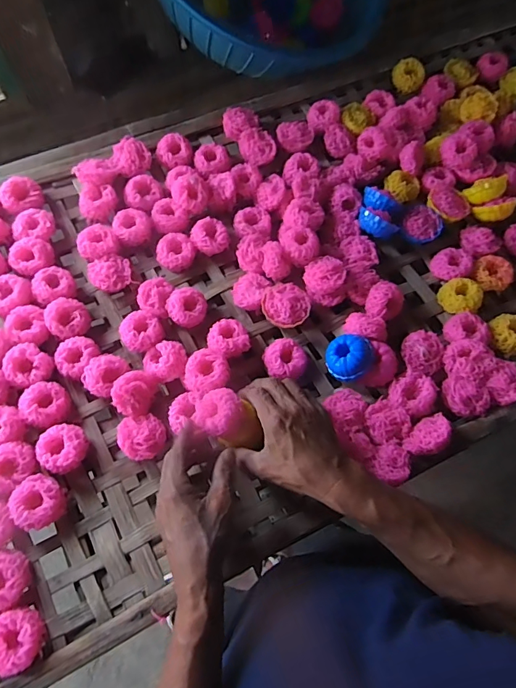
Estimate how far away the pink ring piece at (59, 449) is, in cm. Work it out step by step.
Edge pixels: (34, 448), (89, 448)
Physical size ~ 6.2 cm
Apparent size = 89 - 34 = 55 px
Focal length ~ 430 px
Depth = focal length * physical size / apparent size = 430 * 6.2 / 55 = 48.5 cm
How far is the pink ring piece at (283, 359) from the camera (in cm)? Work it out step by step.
Edge pixels: (262, 358), (308, 358)
Physical size ~ 5.9 cm
Apparent size = 308 - 262 = 46 px
Depth = focal length * physical size / apparent size = 430 * 5.9 / 46 = 55.2 cm
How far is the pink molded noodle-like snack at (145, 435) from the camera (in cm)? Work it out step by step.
Edge pixels: (116, 437), (167, 437)
Physical size ~ 5.9 cm
Apparent size = 167 - 116 = 51 px
Depth = focal length * physical size / apparent size = 430 * 5.9 / 51 = 49.7 cm
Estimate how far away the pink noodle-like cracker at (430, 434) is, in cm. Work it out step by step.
Edge pixels: (404, 440), (451, 440)
Physical size ~ 5.3 cm
Apparent size = 451 - 404 = 47 px
Depth = focal length * physical size / apparent size = 430 * 5.3 / 47 = 48.5 cm
